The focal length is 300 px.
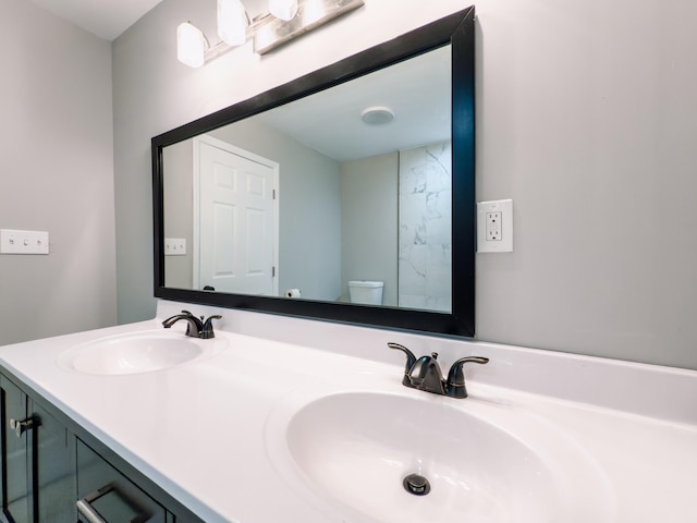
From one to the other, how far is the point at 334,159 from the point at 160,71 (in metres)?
1.13

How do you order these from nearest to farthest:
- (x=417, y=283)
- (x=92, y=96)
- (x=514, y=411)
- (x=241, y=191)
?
(x=514, y=411) → (x=417, y=283) → (x=241, y=191) → (x=92, y=96)

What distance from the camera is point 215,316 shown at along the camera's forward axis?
1.10m

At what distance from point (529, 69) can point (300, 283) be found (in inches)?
32.5

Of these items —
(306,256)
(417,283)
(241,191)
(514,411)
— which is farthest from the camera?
(241,191)

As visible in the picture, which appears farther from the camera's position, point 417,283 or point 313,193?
point 313,193

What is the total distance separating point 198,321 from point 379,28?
1124 mm

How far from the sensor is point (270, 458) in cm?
43

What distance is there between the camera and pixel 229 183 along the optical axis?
1.24 m

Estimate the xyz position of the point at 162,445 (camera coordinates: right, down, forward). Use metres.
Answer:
(-0.29, 0.29, 0.46)

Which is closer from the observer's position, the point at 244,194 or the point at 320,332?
the point at 320,332

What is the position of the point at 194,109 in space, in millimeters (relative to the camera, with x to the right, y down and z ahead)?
(-680, -670, 1304)

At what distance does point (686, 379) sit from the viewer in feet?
1.67

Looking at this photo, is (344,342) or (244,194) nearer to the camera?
(344,342)

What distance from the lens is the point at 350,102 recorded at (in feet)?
3.01

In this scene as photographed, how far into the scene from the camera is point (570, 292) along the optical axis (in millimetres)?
612

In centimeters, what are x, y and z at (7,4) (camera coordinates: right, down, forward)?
(-153, -115, 133)

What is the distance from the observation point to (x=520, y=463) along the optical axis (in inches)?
19.0

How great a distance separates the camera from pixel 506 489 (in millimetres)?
492

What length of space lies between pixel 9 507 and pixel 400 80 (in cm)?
179

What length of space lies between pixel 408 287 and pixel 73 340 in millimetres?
1191

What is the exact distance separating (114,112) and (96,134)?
0.16 meters

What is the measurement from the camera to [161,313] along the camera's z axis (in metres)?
1.40
